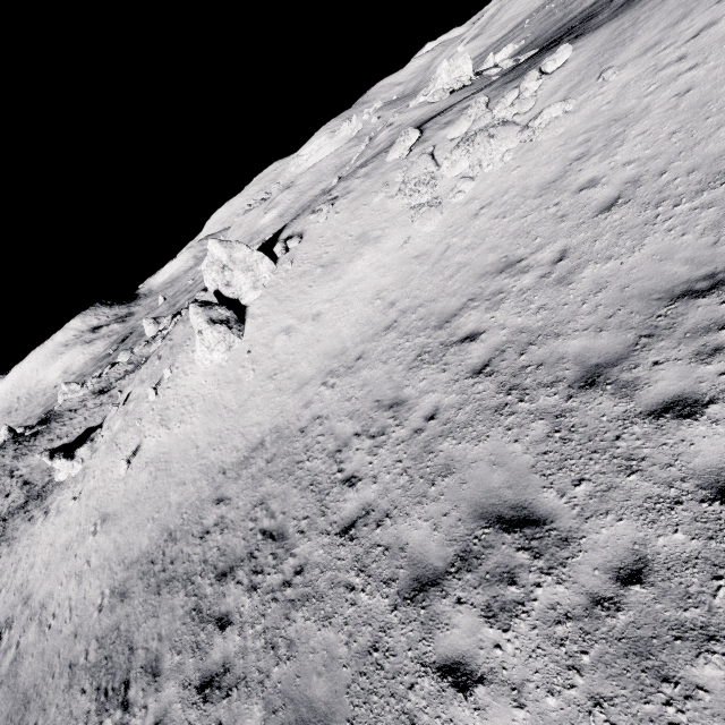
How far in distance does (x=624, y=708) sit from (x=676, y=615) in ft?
3.14

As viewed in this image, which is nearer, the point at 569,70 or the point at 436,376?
the point at 436,376

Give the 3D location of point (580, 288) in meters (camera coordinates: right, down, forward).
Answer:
(4.02, -1.37, 6.69)

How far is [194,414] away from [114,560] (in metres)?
5.96

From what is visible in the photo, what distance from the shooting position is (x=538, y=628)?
410 cm

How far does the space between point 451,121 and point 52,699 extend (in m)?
24.3

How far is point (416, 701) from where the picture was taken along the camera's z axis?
4.55m

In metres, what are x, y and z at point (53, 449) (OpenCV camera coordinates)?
(-21.57, 6.06, 25.33)

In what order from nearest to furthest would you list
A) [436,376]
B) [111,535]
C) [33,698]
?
[436,376], [33,698], [111,535]

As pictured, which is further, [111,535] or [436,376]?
[111,535]

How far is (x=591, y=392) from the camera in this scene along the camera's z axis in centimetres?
532

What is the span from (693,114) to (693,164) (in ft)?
5.04

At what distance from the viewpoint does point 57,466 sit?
24.4 meters

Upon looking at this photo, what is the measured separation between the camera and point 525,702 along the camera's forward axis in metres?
3.80

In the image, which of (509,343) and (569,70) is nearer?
(509,343)

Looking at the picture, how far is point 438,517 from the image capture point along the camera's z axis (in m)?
5.93

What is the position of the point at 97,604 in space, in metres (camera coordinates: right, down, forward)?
(-8.78, 8.03, 12.04)

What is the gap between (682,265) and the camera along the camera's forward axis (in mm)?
5445

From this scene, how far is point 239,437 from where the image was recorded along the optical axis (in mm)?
13273

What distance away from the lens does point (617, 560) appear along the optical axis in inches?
156

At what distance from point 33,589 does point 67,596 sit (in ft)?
13.1

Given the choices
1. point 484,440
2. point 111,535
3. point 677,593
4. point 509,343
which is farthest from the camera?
point 111,535

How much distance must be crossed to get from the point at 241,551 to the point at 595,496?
8139 mm
